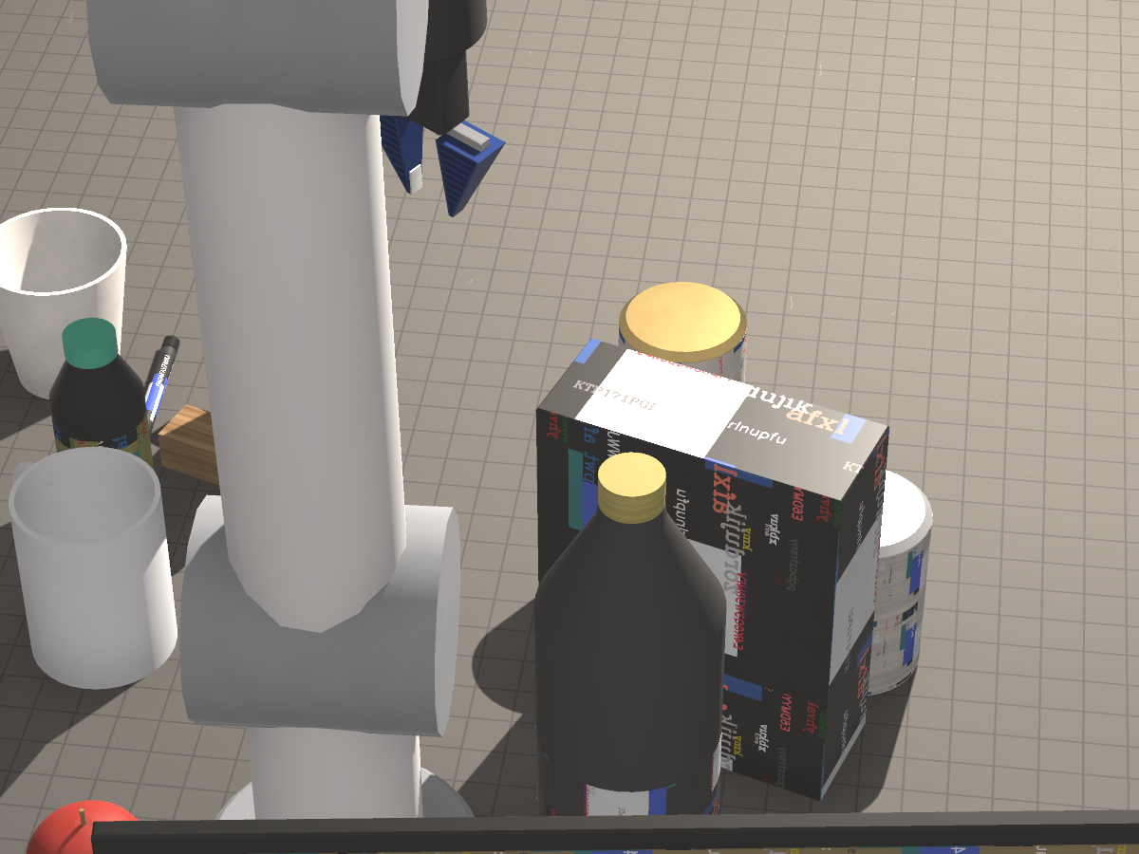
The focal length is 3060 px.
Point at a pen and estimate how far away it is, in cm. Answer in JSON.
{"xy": [160, 378], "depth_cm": 188.3}
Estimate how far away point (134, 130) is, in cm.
210.8
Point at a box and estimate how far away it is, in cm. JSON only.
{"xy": [756, 529], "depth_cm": 152.3}
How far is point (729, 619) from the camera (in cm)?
157.0
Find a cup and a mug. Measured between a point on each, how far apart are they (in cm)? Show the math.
Cup: at (53, 267), depth ≈ 189.9 cm
Mug: at (97, 584), depth ≈ 164.1 cm
Offset across the image ≈ 19.5 cm
Depth offset = 189.9 - 164.1 = 25.8 cm
Total distance = sqrt(offset across the image^2 + depth offset^2) = sqrt(19.5^2 + 25.8^2) = 32.3 cm
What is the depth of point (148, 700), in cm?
168.2
